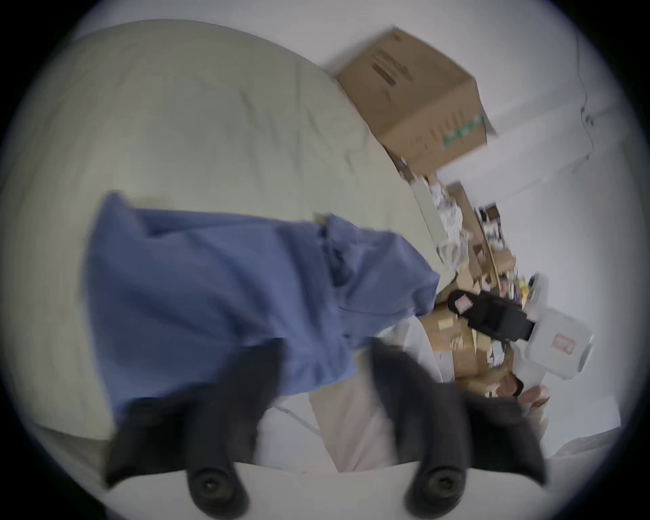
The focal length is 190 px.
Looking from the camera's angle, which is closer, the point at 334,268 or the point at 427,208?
the point at 334,268

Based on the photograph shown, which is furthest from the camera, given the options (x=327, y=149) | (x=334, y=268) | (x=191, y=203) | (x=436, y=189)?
(x=436, y=189)

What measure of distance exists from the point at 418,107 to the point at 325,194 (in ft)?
2.066

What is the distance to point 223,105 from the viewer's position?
19.9 cm

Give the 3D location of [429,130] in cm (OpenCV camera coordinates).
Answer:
(43.5, -54.6, 61.0)

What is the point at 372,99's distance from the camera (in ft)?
2.087

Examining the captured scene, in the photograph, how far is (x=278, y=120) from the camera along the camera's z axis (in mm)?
269

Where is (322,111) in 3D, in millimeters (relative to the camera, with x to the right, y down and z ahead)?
(-8, -388, 402)

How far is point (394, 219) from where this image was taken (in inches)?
17.44

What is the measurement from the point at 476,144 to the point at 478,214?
1695 mm

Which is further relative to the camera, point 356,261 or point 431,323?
point 431,323

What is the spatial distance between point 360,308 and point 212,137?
0.270 m

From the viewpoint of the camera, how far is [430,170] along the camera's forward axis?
0.917 metres

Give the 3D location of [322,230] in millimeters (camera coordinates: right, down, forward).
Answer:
(-3, -38, 241)

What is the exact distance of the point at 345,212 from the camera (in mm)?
306

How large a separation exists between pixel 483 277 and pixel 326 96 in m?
2.046

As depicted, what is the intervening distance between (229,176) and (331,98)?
1.935 ft

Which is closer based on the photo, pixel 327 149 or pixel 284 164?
pixel 284 164

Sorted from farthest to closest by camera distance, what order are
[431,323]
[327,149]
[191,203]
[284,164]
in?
[431,323] > [327,149] > [284,164] > [191,203]

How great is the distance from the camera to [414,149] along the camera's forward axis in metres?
0.730

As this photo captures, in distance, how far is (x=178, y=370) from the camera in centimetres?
8.3

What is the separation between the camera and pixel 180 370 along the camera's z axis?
83mm

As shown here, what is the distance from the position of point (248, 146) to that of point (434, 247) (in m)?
0.686
